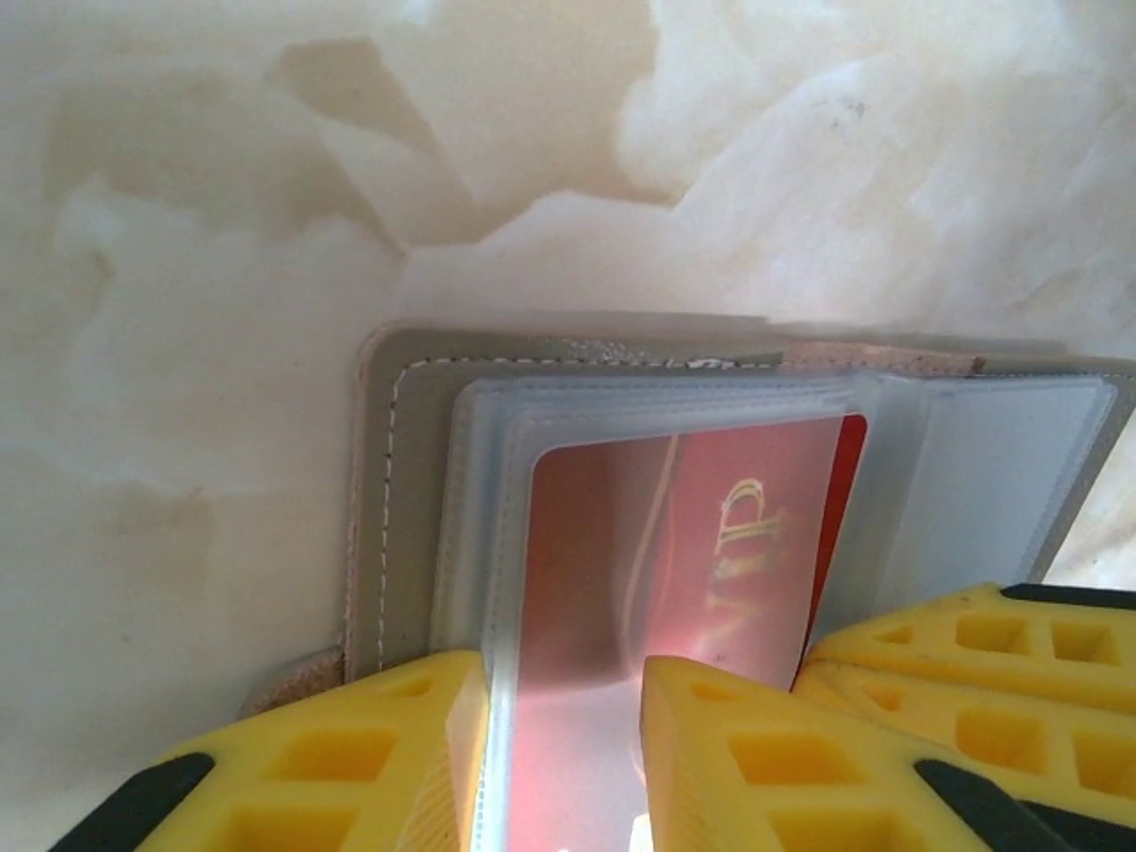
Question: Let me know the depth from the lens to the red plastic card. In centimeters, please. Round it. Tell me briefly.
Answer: Around 10 cm.

